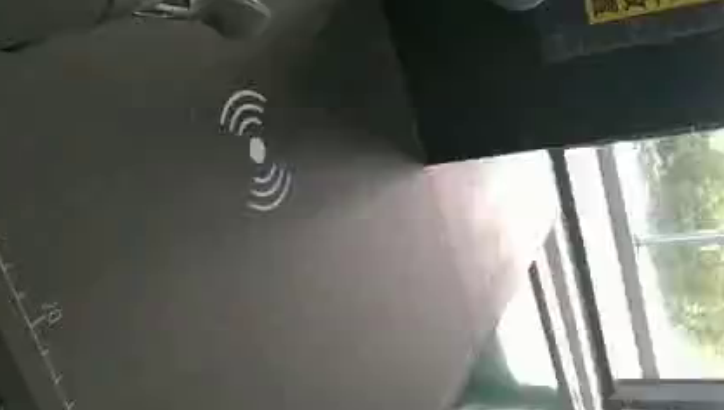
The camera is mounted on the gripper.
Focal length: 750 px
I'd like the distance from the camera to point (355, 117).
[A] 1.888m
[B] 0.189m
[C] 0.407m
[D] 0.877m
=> C
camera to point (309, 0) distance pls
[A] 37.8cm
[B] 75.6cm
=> A
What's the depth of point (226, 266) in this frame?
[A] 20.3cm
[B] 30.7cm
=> B
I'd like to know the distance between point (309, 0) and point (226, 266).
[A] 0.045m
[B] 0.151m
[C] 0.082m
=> B
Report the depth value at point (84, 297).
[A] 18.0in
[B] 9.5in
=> B
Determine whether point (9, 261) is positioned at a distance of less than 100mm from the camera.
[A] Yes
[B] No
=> B
